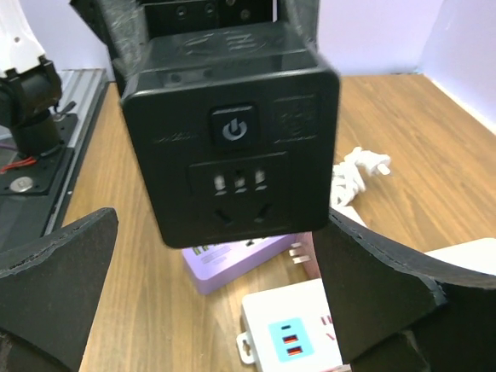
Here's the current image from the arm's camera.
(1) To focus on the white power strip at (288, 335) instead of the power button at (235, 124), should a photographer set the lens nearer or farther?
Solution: farther
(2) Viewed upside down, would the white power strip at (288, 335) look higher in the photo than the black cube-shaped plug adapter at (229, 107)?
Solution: yes
